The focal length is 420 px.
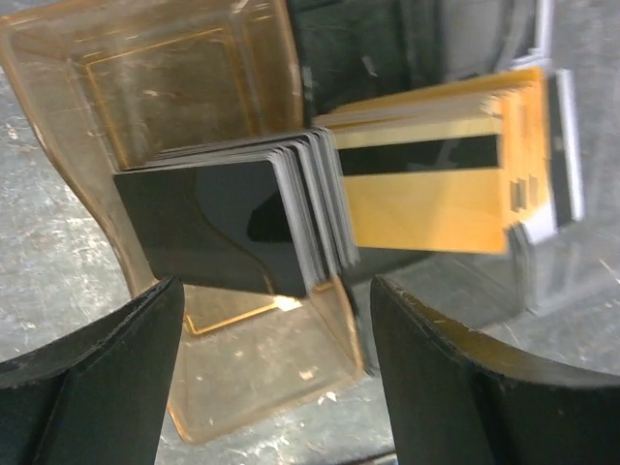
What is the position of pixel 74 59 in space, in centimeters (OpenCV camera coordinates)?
(-9.6, -7.1, 16.3)

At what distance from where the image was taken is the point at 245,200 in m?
0.139

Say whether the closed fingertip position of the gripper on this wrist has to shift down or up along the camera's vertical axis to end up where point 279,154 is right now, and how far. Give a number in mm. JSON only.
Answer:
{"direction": "up", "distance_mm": 43}

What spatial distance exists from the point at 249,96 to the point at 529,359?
6.12 inches

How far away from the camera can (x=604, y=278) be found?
304mm

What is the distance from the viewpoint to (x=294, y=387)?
0.254 meters

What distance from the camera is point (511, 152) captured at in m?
0.157

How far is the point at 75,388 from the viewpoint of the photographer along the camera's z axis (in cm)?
6.7

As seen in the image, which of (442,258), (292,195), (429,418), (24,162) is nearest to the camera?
(429,418)

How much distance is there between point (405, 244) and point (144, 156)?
123mm

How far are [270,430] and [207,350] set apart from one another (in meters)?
0.074

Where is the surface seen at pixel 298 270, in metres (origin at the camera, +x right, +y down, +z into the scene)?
(-0.004, 0.013, 0.141)

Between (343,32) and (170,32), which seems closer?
(170,32)

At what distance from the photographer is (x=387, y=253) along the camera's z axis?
9.45 inches

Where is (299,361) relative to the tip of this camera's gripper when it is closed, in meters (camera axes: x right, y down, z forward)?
(0.006, 0.058, 0.100)

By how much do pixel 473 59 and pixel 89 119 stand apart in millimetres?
185

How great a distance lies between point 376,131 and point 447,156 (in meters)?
0.029

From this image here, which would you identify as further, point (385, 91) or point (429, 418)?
point (385, 91)

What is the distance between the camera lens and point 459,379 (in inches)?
3.06

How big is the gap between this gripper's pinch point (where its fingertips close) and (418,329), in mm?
63

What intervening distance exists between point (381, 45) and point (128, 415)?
0.608 feet

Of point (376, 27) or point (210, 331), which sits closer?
point (376, 27)

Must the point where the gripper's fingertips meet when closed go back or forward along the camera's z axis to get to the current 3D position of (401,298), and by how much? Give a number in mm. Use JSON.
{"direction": "back", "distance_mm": 31}

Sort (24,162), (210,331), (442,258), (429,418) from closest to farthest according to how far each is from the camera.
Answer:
1. (429,418)
2. (24,162)
3. (210,331)
4. (442,258)

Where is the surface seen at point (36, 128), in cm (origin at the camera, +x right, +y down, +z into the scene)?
(-11.4, -4.3, 16.5)

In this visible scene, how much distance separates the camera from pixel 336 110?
19.6 cm

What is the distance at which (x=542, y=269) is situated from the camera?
28.3 cm
